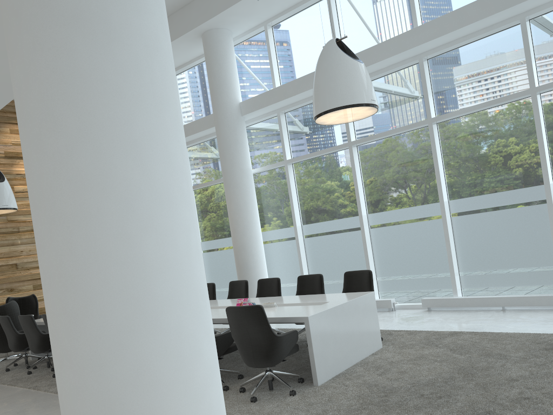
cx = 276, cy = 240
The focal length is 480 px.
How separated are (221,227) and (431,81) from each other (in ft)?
19.1

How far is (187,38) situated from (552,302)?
8582mm

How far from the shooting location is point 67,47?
1.72m

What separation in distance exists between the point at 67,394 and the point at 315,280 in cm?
563

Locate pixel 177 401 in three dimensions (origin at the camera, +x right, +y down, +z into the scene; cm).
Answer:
(-37, 60, 179)

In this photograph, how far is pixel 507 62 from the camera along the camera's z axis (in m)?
7.26

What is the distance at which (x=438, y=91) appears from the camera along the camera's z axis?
26.3 ft

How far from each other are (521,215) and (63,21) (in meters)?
7.22

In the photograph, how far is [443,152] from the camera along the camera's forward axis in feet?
26.5

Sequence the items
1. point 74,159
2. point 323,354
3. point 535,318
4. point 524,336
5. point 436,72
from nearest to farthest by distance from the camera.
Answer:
point 74,159 → point 323,354 → point 524,336 → point 535,318 → point 436,72

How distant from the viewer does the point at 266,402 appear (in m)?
4.70

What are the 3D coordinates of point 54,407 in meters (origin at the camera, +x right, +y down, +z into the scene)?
(-2.63, 1.97, 5.68)

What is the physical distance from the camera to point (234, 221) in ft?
33.2

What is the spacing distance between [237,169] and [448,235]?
4.46 m

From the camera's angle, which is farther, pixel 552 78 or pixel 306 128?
pixel 306 128

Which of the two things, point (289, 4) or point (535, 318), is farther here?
point (289, 4)

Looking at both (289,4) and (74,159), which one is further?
(289,4)

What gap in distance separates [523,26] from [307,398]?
6.10 m

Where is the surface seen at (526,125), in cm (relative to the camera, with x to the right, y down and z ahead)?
(374, -173, 717)

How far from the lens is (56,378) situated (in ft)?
6.17

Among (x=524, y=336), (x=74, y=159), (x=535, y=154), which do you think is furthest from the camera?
(x=535, y=154)

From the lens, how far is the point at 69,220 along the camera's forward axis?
1.73m

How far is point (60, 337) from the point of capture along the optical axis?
1.79 metres
